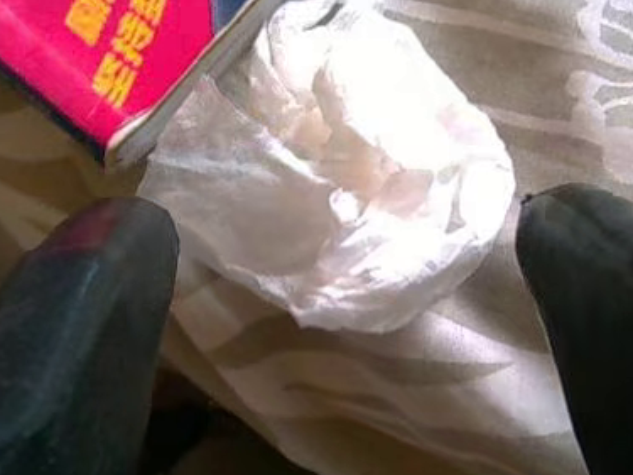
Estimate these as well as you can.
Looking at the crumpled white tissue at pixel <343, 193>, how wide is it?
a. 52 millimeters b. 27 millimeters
a
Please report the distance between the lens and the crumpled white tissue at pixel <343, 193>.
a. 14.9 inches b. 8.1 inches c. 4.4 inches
c
